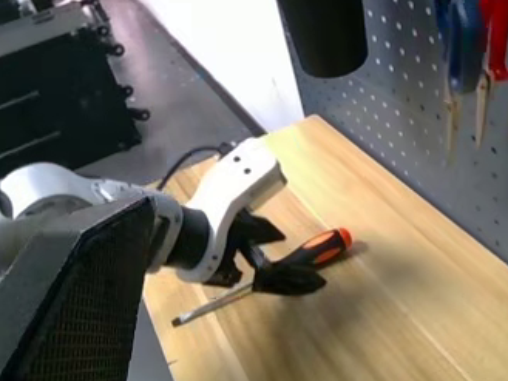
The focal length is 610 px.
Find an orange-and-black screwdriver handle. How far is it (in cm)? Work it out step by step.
Location: (326, 246)
Opposite edges: (293, 266), (349, 233)
Size in pixels = √((349 − 293)² + (266 − 233)²) = 65 px
Real size ≈ 6.2 cm
Distance = focal length × real size ÷ size in pixels = 610 × 6.2 ÷ 65 = 58.2 cm
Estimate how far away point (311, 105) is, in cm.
82.7
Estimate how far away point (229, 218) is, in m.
0.468
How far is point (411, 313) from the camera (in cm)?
50.8
